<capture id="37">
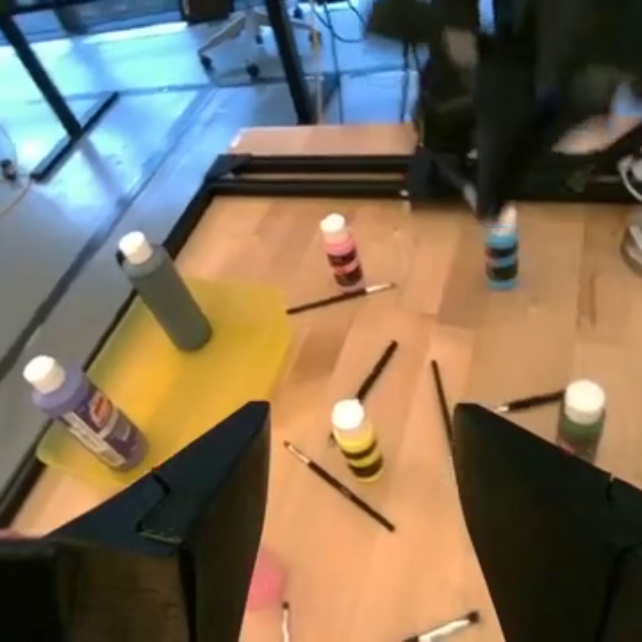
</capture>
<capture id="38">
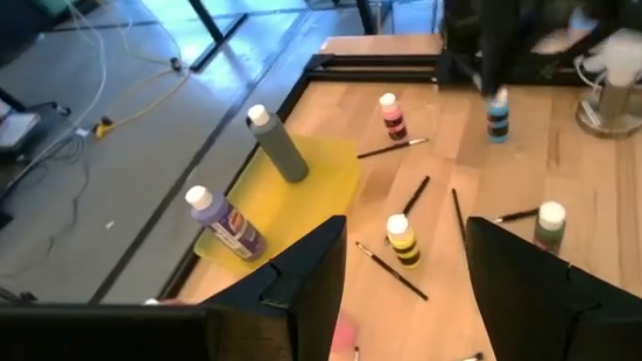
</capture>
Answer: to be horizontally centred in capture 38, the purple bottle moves right.
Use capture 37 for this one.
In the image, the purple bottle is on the left.
